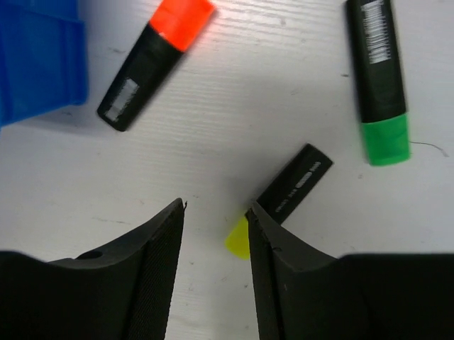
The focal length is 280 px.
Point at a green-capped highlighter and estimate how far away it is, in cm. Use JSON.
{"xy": [377, 78], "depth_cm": 16.3}
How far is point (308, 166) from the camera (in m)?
0.19
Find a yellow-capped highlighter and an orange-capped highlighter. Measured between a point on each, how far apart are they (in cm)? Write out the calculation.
Yellow-capped highlighter: pixel (287, 193), depth ≈ 19.9 cm
Orange-capped highlighter: pixel (156, 64), depth ≈ 17.2 cm
Gap across the image ≈ 12.0 cm
Depth gap = 19.9 - 17.2 = 2.7 cm
Total distance = √(gap across the image² + depth gap²) = √(12.0² + 2.7²) = 12.3 cm
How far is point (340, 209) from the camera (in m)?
0.22
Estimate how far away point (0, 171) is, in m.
0.23
